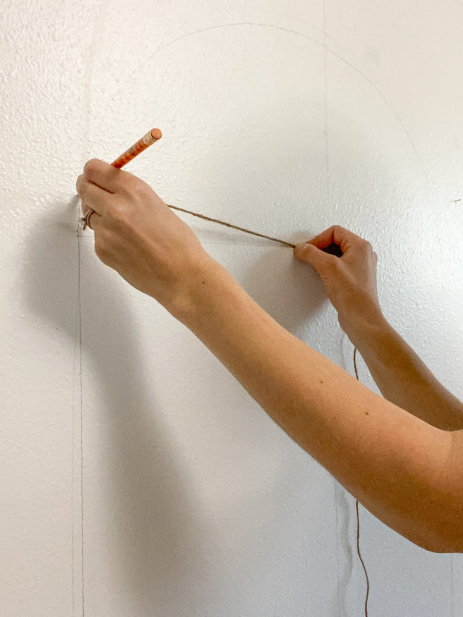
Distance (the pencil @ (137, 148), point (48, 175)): 13.5 centimeters.
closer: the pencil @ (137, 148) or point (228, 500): The pencil @ (137, 148).
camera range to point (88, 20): 65.9 centimeters.
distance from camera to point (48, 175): 64.2 centimeters.
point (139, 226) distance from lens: 58.1 centimeters.
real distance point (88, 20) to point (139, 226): 25.8 centimeters.
